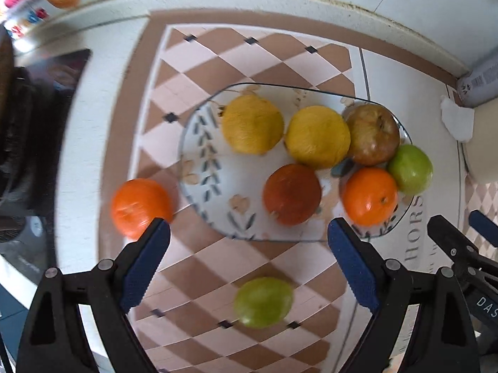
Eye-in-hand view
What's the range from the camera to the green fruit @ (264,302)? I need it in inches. I'd say 6.6 in.
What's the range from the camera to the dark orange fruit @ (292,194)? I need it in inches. I'd say 6.8 in.
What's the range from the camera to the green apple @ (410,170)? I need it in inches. I'd say 7.0 in.
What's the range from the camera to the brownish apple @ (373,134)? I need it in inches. I'd say 7.1 in.
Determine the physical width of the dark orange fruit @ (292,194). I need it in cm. 5.3 cm wide.
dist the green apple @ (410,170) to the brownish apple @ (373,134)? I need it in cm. That's roughly 6.0 cm.
